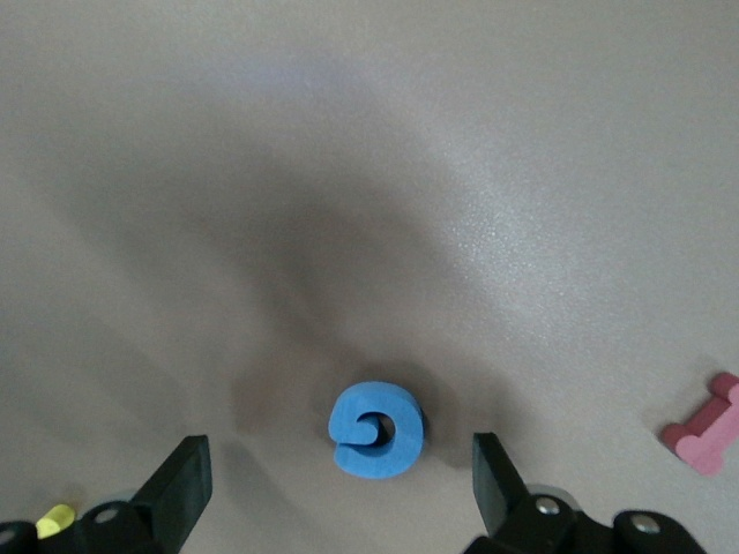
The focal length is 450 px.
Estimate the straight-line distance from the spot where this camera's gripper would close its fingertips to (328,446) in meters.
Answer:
0.011

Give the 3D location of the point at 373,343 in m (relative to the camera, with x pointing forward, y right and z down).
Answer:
(0.148, 0.001, 0.021)

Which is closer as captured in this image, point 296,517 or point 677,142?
point 677,142

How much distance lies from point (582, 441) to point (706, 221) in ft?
0.268

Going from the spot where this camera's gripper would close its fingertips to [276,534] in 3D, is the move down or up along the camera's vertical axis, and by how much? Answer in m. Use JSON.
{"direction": "down", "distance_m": 0.032}

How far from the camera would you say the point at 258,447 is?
0.155 metres

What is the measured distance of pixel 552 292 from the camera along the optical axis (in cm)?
14.4

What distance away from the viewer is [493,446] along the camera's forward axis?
0.136m

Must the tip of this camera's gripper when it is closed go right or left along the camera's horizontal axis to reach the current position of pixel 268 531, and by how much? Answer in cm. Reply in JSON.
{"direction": "left", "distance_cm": 2.6}

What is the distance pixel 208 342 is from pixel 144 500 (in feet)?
0.167

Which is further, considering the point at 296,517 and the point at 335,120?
the point at 296,517

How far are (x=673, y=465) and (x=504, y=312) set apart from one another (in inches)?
3.16

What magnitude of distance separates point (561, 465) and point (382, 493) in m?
0.062

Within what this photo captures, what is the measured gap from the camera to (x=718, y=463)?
144mm

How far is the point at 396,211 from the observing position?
5.58 inches

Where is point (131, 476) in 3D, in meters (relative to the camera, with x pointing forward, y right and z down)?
(0.158, -0.086, 0.070)

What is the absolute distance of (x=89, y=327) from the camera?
15.0cm

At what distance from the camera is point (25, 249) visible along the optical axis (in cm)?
14.7

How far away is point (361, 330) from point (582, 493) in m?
0.095

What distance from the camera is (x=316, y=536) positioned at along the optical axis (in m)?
0.159

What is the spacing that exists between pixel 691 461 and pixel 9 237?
23.5cm

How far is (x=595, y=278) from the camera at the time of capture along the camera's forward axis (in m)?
0.143

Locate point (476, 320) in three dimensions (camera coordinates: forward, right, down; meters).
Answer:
(0.146, 0.034, 0.014)

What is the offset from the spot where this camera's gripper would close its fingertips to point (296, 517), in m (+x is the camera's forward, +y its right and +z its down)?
(-0.006, -0.016, 0.025)
